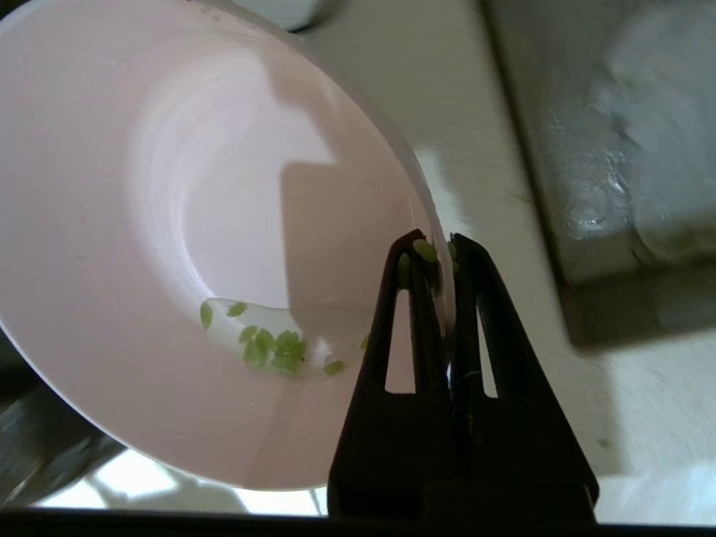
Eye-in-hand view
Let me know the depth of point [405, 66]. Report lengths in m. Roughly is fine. 0.38 m
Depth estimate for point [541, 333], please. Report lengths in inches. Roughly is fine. 15 in
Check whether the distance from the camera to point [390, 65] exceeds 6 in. Yes
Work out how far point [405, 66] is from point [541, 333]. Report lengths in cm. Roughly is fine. 24 cm
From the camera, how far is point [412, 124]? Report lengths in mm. 371 mm
